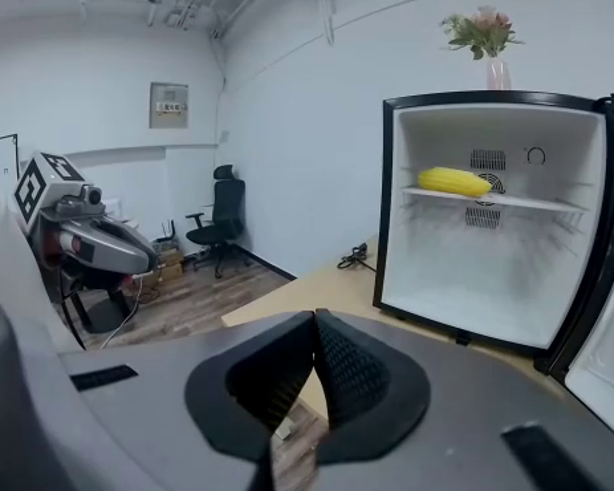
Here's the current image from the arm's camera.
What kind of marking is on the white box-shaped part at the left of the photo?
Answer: It has black-and-white square markers like printed tracking tags.
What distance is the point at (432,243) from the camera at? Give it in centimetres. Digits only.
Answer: 51.1
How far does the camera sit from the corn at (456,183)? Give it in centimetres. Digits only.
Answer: 30.0
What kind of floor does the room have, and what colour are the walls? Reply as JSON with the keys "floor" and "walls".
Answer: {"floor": "wood-look planks", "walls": "white"}
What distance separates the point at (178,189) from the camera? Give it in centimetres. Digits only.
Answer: 212.6
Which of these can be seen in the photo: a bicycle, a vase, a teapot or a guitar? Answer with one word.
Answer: Vase
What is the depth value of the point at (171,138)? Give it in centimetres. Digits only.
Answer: 187.6
